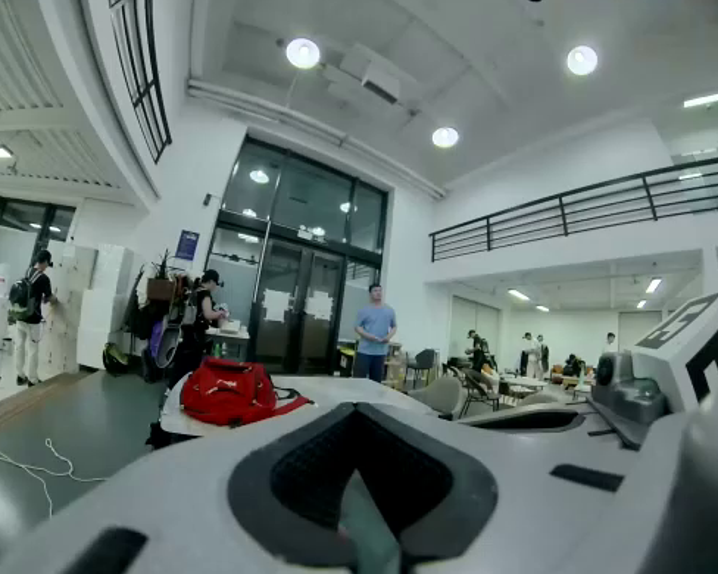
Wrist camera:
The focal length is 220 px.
Input: quick q: the surface at [443, 195] farther from cam than the red bag at [225, 390]? (Y/N)
Output: Y
Input: The surface at [322, 121] is how far from the camera?
Output: 388 centimetres
Input: How far is the surface at [446, 150] to the surface at [387, 119]?
Output: 146 centimetres
Input: what depth is the surface at [358, 139] at
Output: 428 centimetres
Input: From this vantage point, how far off is the surface at [387, 119]?
Output: 378 centimetres
Input: Find the real distance, not the image one, between the surface at [347, 227] and the red bag at [225, 390].
Output: 437 centimetres
Input: How long would a straight line from the surface at [358, 139] to the surface at [322, 121] be?
Output: 83 centimetres
Input: What distance separates the surface at [347, 227] from the camera?
Output: 473 centimetres
